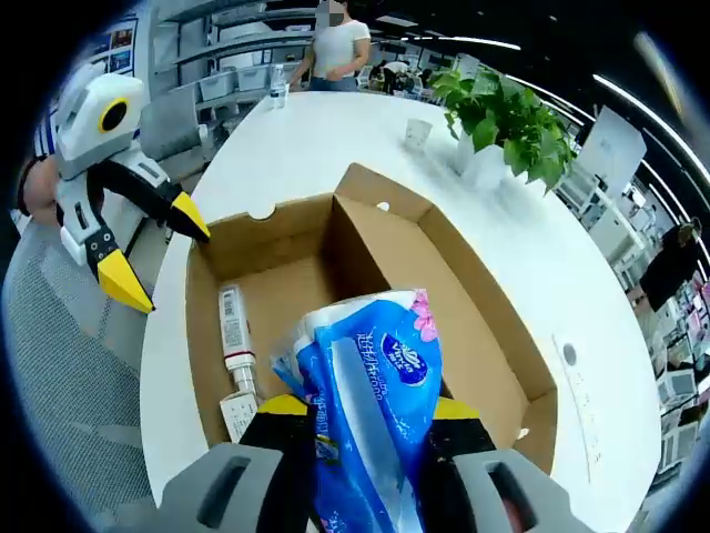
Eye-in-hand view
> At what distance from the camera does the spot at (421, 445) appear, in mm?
About 67 mm.
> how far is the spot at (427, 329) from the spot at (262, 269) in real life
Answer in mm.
229 mm or so.
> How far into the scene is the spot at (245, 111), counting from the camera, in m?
Roughly 1.79 m.
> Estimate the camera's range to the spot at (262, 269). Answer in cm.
Close to 26 cm.
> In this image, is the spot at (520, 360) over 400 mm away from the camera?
No.
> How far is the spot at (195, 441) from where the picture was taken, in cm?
Maybe 14 cm.
